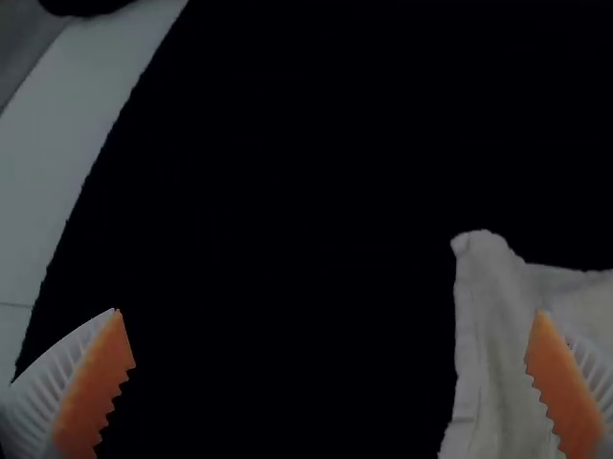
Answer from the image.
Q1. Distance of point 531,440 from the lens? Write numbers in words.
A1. Twenty-two centimetres.

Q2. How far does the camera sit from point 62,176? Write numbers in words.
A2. Forty centimetres.

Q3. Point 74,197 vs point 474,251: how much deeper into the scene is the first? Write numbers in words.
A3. Nine centimetres.

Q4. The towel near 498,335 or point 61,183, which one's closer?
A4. The towel near 498,335.

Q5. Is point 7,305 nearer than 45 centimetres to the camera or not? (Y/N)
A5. Y.

